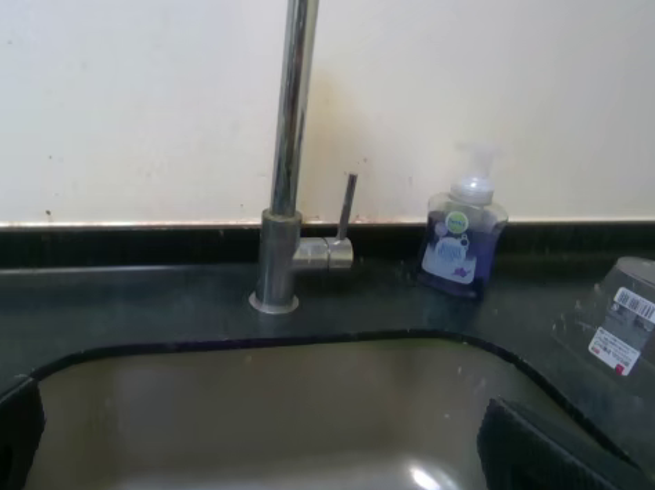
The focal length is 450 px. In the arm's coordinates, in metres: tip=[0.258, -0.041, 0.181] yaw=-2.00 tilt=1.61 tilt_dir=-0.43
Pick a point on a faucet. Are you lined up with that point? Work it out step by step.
Faucet: pixel (290, 164)
Where the gripper would land if lowered straight down: below the image
Error right in the image: about 0.022 m
Error up in the image: about 0.318 m
Image right, in the arm's axes = (cos(yaw), sin(yaw)) = (cos(-2.00), sin(-2.00)) = (-0.416, -0.909)
Image up, in the arm's axes = (-sin(yaw), cos(yaw)) = (0.909, -0.416)
Move = error right * image right + error up * image up = 0.022 * (-0.416, -0.909) + 0.318 * (0.909, -0.416) = (0.280, -0.152) m
Goal = tip + move = (0.258, -0.041) + (0.280, -0.152) = (0.538, -0.193) m
Length of the move = sqrt(0.280^2 + (-0.152)^2) = 0.319 m
Lined up (within 0.02 m)? 0.319 >= 0.02, so no
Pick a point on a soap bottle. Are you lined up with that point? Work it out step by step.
Soap bottle: pixel (463, 242)
Where the gripper would land if lowered straight down: below the image
Error right in the image: about 0.211 m
Error up in the image: about 0.361 m
Image right, in the arm's axes = (cos(yaw), sin(yaw)) = (cos(-2.00), sin(-2.00)) = (-0.416, -0.909)
Image up, in the arm's axes = (-sin(yaw), cos(yaw)) = (0.909, -0.416)
Move = error right * image right + error up * image up = 0.211 * (-0.416, -0.909) + 0.361 * (0.909, -0.416) = (0.240, -0.342) m
Goal = tip + move = (0.258, -0.041) + (0.240, -0.342) = (0.498, -0.383) m
Length of the move = sqrt(0.240^2 + (-0.342)^2) = 0.418 m
Lined up (within 0.02 m)? 0.418 >= 0.02, so no
